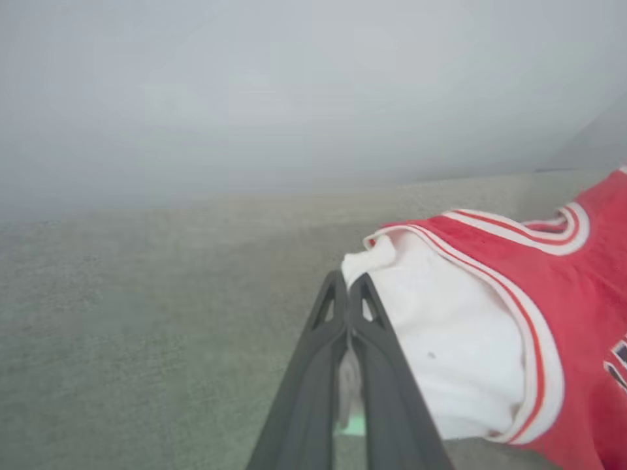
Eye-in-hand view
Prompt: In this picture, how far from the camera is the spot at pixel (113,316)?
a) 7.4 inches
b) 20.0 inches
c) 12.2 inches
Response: a

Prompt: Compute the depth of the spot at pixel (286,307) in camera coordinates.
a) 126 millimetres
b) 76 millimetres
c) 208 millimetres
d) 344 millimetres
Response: c

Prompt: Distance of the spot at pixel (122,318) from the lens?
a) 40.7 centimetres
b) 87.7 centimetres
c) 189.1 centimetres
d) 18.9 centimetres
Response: d

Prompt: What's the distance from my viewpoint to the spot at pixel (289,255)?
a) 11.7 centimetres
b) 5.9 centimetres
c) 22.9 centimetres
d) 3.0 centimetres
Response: c

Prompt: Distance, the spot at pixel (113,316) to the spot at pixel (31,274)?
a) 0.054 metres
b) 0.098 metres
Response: a

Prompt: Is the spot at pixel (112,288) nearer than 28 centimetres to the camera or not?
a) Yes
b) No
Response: a

